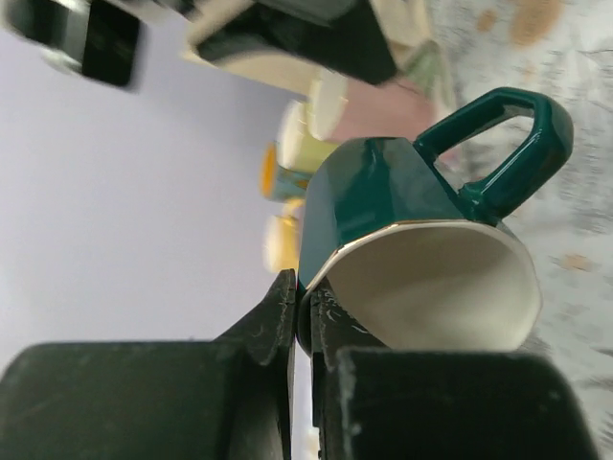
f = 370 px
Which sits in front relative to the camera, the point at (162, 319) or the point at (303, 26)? The point at (303, 26)
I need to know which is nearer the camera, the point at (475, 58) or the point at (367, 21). The point at (367, 21)
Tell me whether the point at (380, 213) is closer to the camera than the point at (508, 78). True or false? True
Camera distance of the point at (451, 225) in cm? 10.7 cm
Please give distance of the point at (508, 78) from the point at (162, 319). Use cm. 55.5 cm
